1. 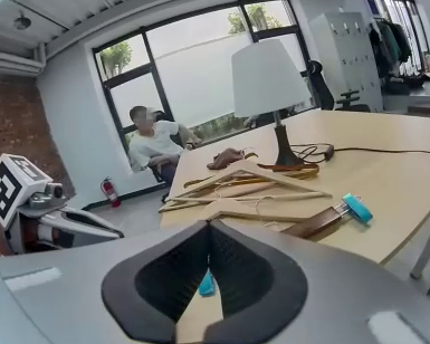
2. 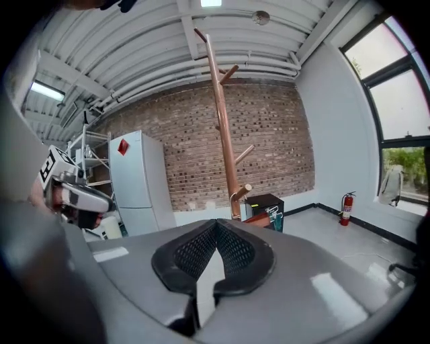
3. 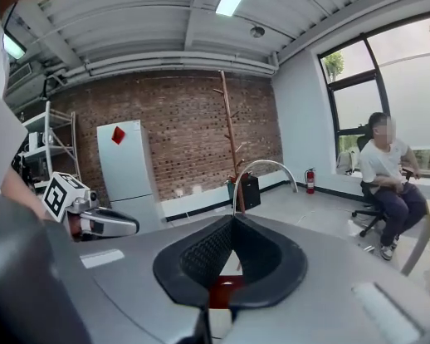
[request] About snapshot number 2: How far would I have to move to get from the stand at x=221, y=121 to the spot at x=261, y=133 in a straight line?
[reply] 1.40 metres
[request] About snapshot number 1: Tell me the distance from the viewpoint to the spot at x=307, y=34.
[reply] 1.96 metres
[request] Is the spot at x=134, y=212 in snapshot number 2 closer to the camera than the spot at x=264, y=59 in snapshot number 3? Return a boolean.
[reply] true
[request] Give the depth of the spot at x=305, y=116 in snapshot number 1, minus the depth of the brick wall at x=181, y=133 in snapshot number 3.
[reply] -0.98 metres
